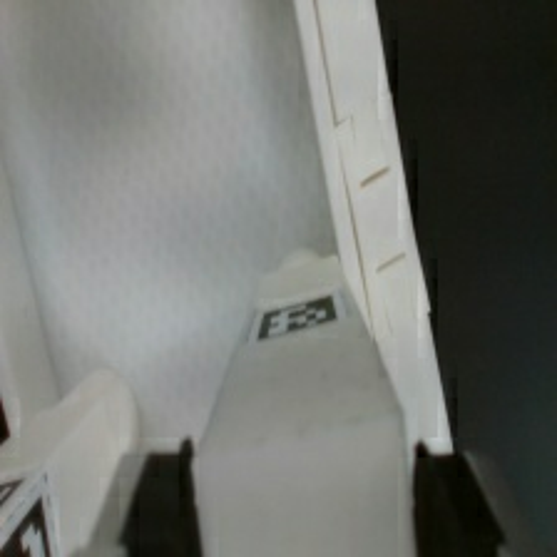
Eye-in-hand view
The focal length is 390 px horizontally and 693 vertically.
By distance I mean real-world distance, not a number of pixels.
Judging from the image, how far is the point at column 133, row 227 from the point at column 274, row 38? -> 3.2 inches.
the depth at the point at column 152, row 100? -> 7.1 inches.
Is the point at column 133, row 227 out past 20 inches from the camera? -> No.
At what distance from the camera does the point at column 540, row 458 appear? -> 7.2 inches.
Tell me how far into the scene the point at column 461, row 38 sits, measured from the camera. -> 6.7 inches.
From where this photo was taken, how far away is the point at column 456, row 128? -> 6.8 inches.
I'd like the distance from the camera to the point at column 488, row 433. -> 7.3 inches.
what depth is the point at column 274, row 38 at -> 6.8 inches.
